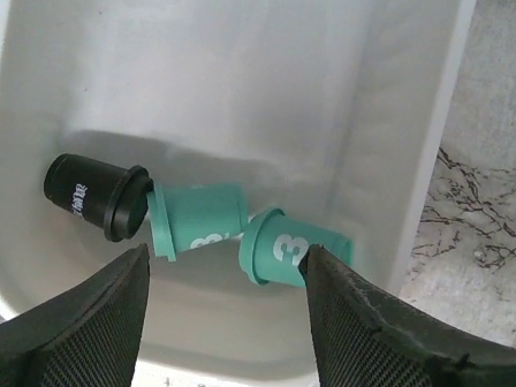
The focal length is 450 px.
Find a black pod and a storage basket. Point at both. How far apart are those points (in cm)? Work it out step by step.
Black pod: at (93, 194), depth ~ 19.4 cm
Storage basket: at (1, 99), depth ~ 16.4 cm
Offset across the image ~ 4.2 cm
Depth offset = 19.4 - 16.4 = 3.0 cm
Total distance = sqrt(offset across the image**2 + depth offset**2) = sqrt(4.2**2 + 3.0**2) = 5.2 cm
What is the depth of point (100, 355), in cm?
9.4
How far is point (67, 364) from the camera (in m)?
0.07
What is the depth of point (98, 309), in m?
0.09
